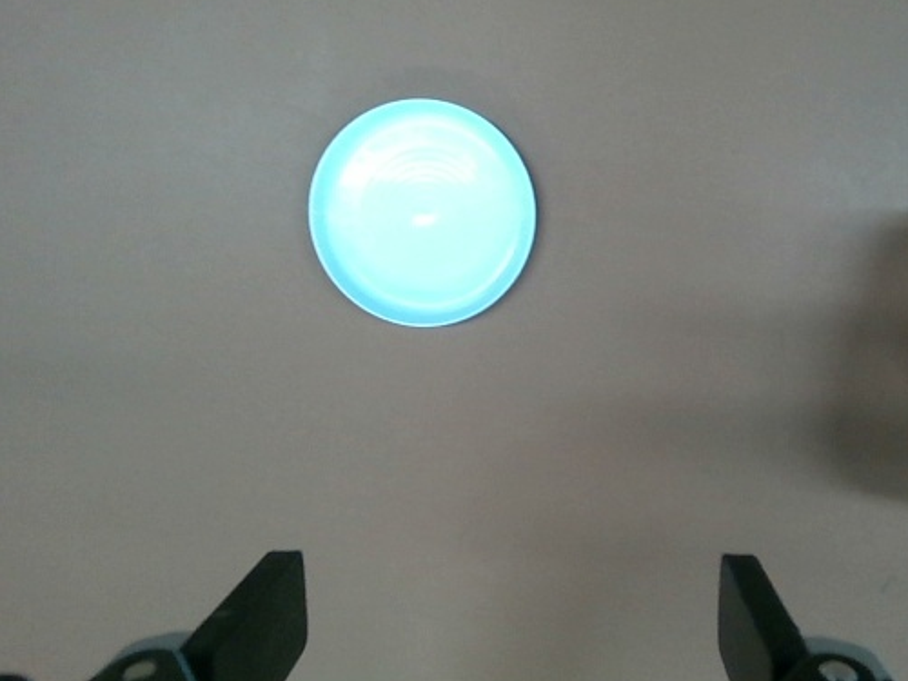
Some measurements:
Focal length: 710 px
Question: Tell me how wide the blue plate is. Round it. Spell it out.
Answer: Eighteen centimetres.

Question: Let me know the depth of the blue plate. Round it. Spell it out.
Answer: Fifty-eight centimetres.

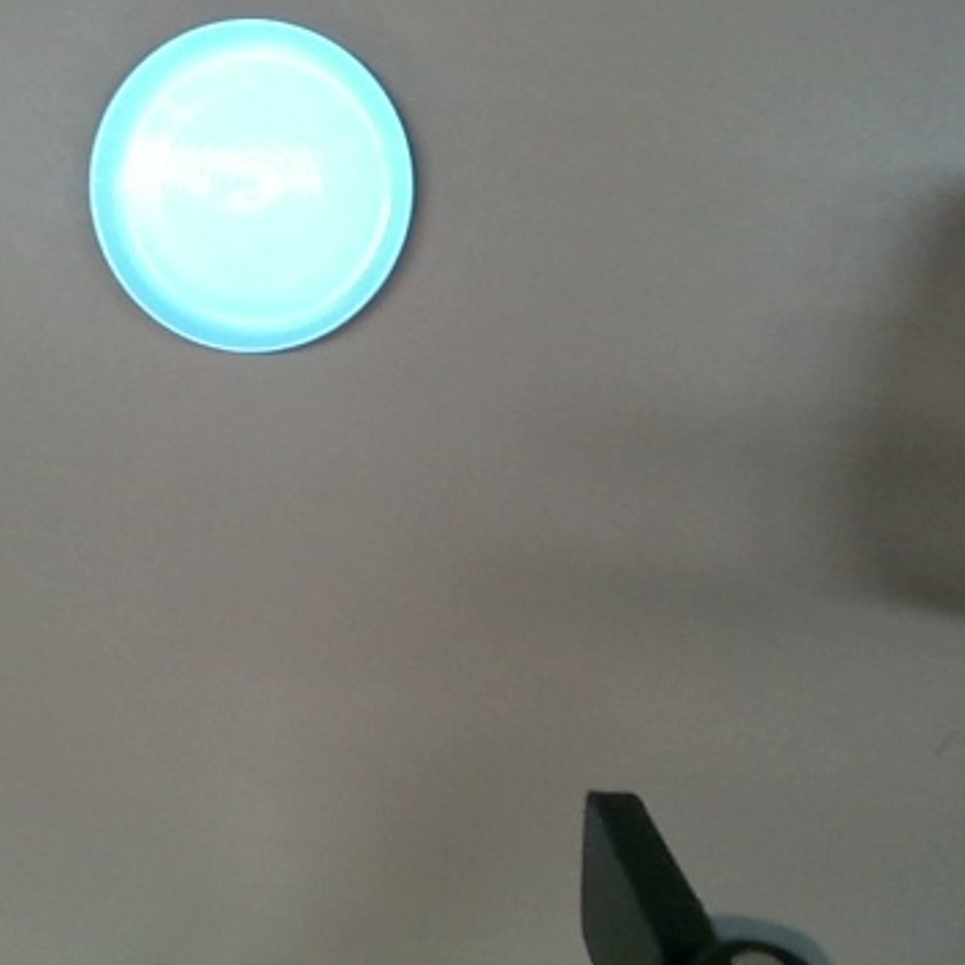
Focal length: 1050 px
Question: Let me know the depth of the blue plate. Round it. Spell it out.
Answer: Sixty centimetres.

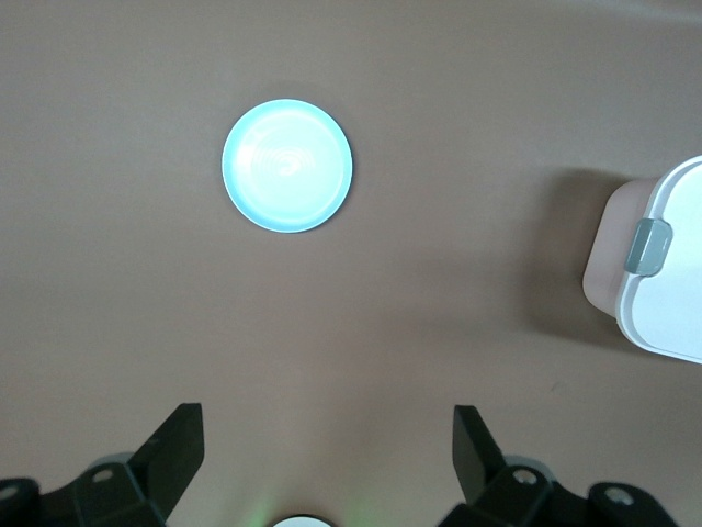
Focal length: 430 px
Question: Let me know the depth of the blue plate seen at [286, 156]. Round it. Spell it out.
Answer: Sixty-one centimetres.

